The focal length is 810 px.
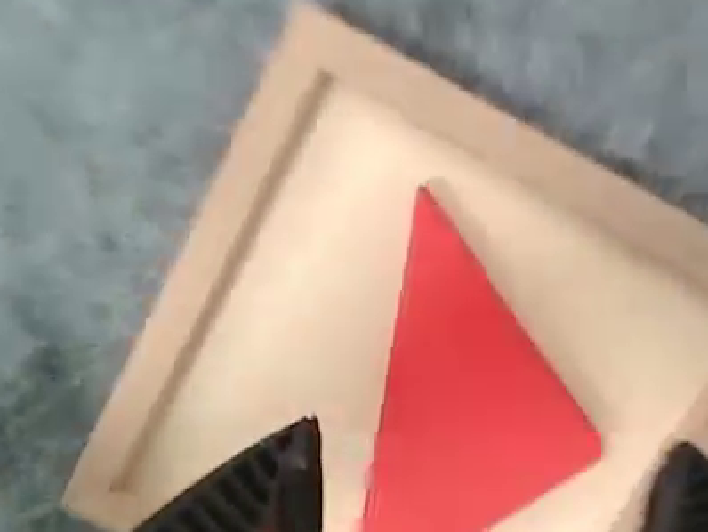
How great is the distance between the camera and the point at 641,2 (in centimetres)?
16.8

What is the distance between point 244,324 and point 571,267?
75 mm

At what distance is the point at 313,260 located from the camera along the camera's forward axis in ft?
0.60

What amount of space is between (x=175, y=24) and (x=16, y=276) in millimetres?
70

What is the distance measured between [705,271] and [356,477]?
9.0 cm

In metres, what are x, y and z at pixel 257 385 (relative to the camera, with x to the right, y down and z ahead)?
(-0.023, 0.028, 0.189)

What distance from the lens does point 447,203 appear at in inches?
6.97

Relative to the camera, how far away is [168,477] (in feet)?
0.64

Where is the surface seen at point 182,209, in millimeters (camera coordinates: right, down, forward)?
(-39, -13, 187)

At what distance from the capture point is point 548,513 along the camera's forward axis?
182 mm

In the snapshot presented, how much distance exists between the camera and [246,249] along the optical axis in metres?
0.18

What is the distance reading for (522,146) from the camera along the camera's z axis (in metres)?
0.17

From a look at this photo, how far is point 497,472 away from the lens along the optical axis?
179 mm

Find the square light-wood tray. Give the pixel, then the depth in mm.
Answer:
(205, 266), 183 mm

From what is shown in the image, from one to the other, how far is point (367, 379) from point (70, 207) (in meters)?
0.08
